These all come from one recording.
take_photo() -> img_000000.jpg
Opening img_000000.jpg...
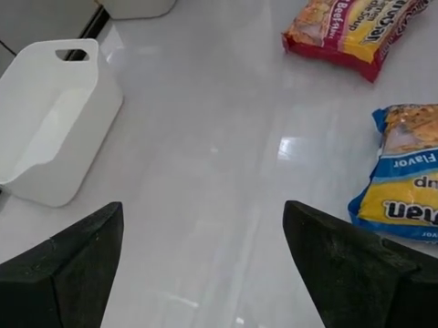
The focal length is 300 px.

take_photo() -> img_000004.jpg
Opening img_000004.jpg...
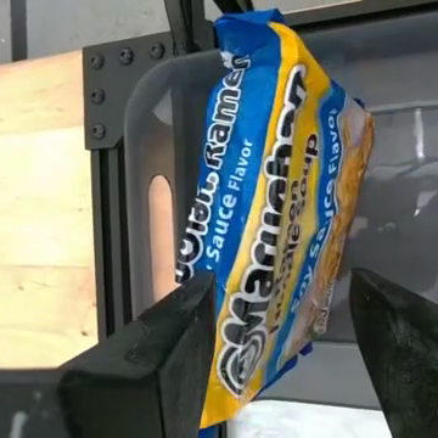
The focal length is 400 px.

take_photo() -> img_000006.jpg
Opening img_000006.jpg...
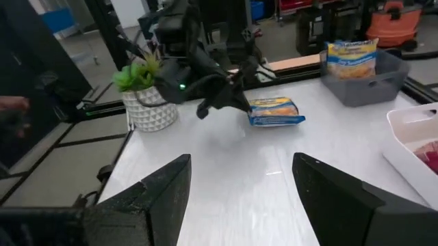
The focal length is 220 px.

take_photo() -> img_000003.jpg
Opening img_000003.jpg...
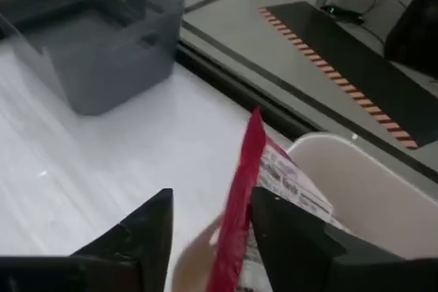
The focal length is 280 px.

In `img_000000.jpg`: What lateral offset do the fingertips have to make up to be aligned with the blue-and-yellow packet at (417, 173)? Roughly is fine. Roughly 16 cm right.
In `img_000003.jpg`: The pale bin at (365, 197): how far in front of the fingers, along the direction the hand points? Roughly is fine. Approx. 6 cm.
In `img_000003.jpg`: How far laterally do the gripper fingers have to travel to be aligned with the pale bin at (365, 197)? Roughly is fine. Something like 11 cm right.
